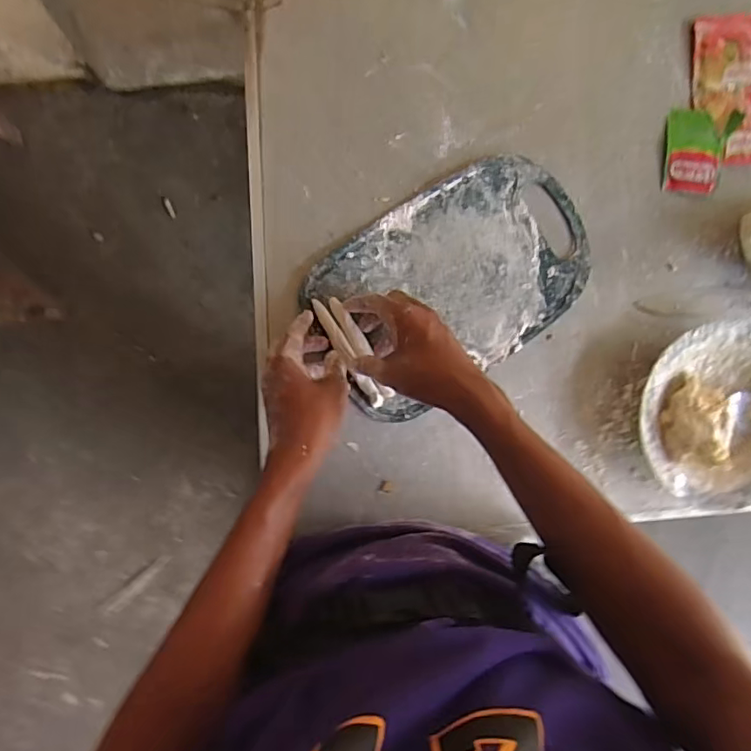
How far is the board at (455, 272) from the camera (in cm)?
55.5
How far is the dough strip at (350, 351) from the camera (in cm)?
53.4
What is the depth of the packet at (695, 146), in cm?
59.4
